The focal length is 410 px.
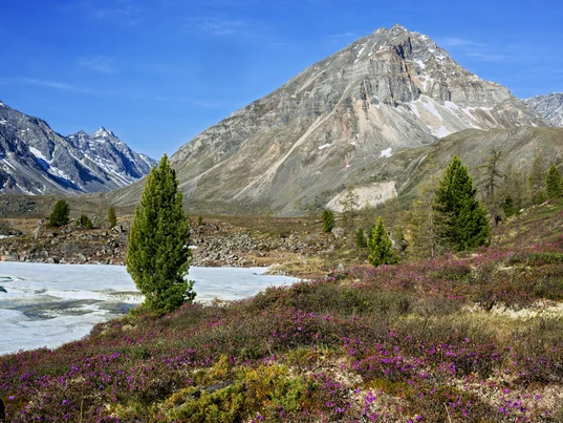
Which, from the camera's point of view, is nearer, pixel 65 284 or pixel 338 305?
pixel 338 305

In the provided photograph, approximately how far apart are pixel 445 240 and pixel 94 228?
2238 inches

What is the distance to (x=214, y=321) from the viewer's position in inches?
530

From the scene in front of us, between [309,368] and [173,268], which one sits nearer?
[309,368]

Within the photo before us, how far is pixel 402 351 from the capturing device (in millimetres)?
6842

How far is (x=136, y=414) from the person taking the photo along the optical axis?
5645 millimetres

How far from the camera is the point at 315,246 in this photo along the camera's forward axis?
64840 mm

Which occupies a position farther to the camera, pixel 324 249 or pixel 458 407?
pixel 324 249

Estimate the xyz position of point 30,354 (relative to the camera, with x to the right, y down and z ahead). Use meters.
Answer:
(-7.26, 4.14, 11.94)

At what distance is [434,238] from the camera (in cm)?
3563

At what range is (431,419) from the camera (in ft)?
15.8

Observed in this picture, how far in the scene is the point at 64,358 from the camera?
10213 millimetres

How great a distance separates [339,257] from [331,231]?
703 inches

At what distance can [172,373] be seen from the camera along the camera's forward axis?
6.89 m

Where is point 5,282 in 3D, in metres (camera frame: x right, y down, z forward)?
(-21.58, 5.59, 32.26)

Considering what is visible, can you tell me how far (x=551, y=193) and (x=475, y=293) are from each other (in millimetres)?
51823

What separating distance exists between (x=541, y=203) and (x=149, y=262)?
2199 inches

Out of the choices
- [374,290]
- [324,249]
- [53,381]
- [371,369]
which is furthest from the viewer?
[324,249]

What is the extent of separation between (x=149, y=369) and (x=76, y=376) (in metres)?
1.89

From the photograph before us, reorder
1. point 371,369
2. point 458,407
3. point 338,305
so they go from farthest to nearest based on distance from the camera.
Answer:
point 338,305, point 371,369, point 458,407

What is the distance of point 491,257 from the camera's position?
17.3m

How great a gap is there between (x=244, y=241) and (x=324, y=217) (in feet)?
49.5

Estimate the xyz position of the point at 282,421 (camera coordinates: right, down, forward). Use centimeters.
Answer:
(1, 264, 516)
